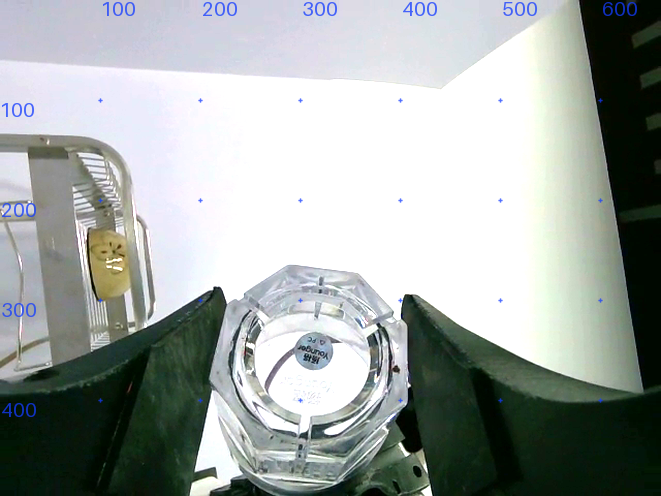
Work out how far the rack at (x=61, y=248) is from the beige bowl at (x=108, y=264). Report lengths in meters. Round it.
0.25
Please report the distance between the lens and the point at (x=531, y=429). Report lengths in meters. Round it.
0.05
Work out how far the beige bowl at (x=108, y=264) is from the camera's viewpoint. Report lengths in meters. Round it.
0.57
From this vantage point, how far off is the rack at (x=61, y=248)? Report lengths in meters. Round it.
0.34
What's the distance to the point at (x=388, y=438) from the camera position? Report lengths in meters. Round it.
0.26
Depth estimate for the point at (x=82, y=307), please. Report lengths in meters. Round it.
0.35
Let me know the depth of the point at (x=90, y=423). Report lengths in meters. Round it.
0.07
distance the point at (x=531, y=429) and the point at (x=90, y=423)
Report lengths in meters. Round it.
0.07
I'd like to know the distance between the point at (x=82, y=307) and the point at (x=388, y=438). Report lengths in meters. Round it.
0.28
